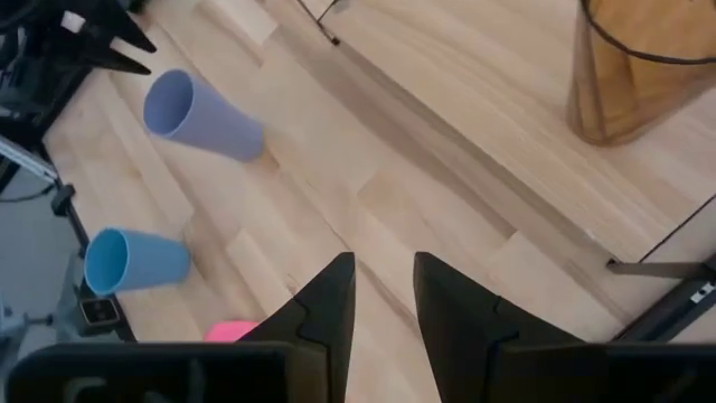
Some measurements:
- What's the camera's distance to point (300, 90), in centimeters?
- 48.0 cm.
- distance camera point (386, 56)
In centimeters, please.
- 38.7 cm.
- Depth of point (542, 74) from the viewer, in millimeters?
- 323 mm.
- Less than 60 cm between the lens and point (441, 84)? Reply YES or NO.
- YES.
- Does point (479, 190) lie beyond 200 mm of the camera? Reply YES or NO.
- YES.
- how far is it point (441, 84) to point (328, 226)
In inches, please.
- 7.8 in.
